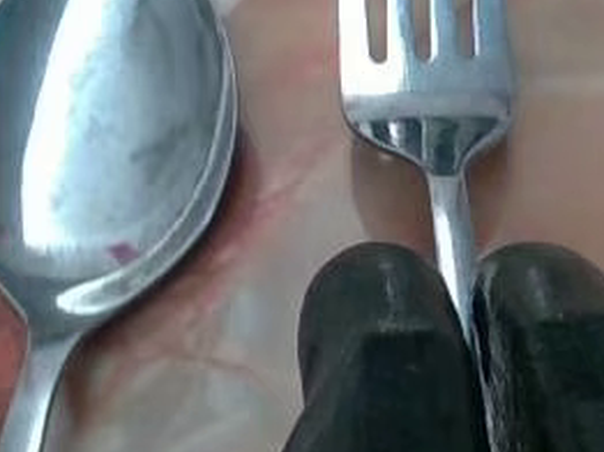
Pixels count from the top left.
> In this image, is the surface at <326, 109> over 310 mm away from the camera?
No
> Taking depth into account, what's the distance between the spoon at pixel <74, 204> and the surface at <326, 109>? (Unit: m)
distance from the spoon at pixel <74, 204> to the surface at <326, 109> is roughly 0.039 m
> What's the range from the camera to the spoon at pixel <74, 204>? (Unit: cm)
In this image, the depth of the spoon at pixel <74, 204> is roughly 11.2 cm.
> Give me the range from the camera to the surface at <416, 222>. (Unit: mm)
The estimated depth of the surface at <416, 222> from the camera is 122 mm.
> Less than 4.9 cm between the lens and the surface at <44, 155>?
No
